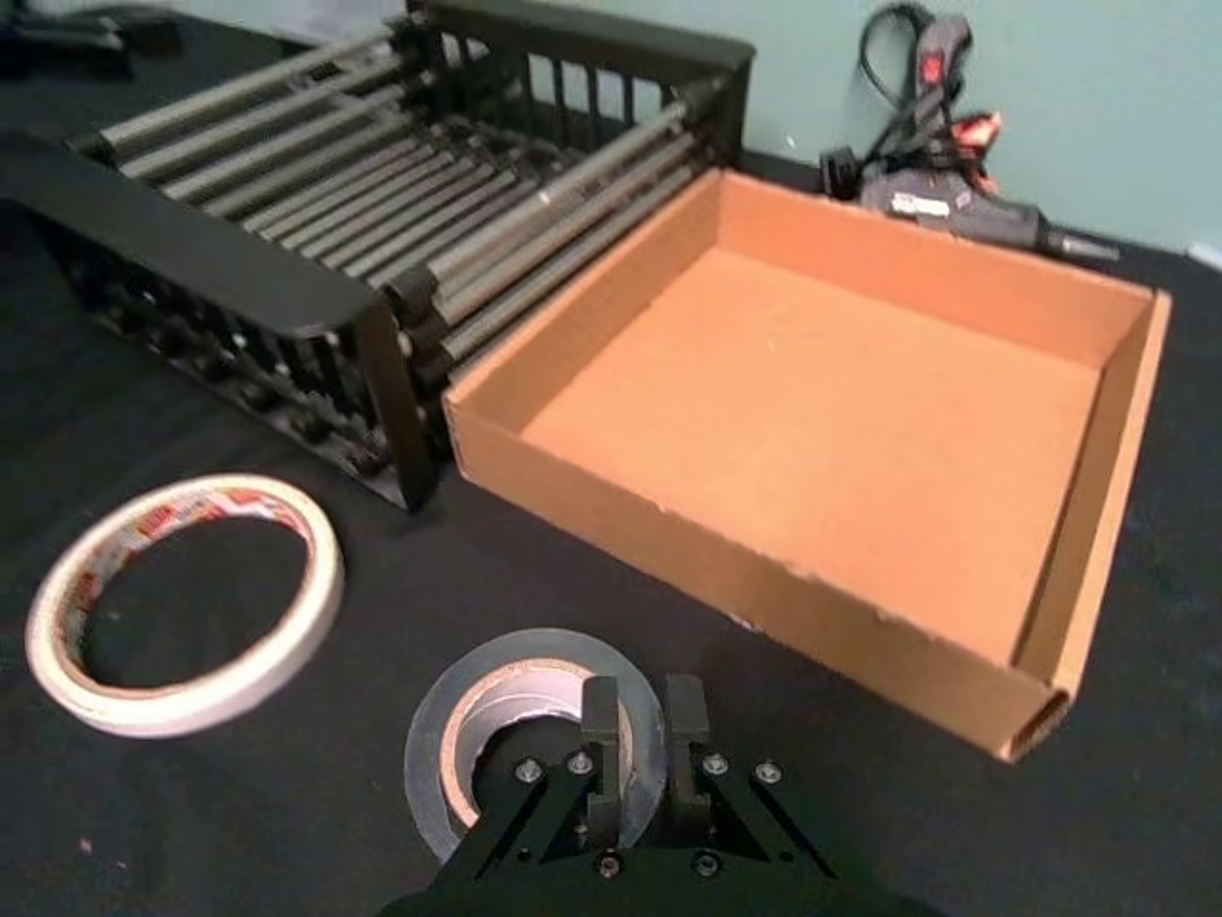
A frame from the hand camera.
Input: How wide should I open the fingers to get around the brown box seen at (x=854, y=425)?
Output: It's about 0.204m across.
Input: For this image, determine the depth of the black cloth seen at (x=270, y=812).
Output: Somewhere near 0.200m.
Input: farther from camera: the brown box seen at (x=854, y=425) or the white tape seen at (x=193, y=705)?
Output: The brown box, it's more distant.
